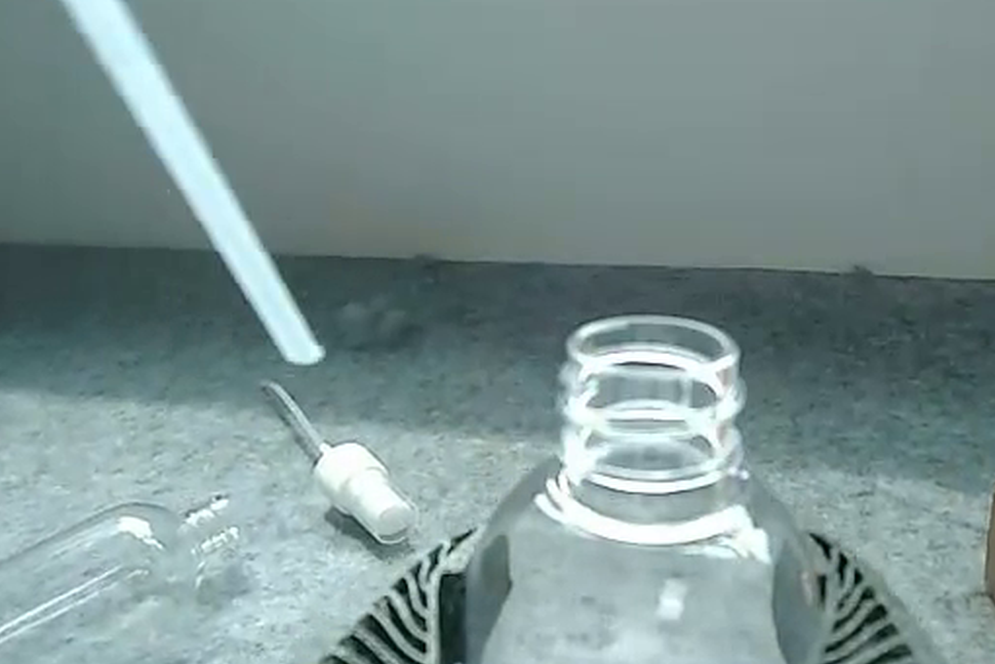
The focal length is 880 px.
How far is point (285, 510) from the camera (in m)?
0.342
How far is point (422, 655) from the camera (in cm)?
10.1
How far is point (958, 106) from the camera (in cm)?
41.4
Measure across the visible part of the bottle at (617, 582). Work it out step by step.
True span ≈ 4.4 cm
Edges: (466, 577), (813, 589)
Span in pixels = √((813 - 466)² + (589 - 577)²) = 347 px
